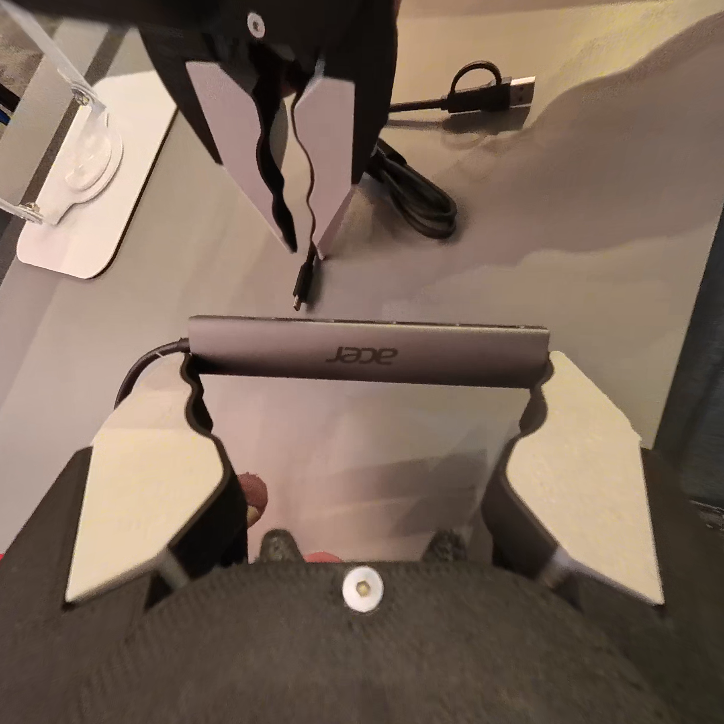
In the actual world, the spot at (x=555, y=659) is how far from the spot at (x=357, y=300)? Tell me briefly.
Best guess: 18.0 cm.
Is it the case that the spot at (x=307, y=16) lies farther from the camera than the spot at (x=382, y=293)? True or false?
false
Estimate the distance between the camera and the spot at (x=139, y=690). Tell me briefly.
Maybe 4.0 cm.
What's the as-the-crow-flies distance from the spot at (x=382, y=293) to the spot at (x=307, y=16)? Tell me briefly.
Somewhere around 11.9 cm.
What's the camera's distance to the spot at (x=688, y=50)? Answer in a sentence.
Its depth is about 16.5 cm.
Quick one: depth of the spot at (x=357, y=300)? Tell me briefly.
Somewhere near 20.2 cm.
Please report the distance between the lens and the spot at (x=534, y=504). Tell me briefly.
Looks like 6.4 cm.
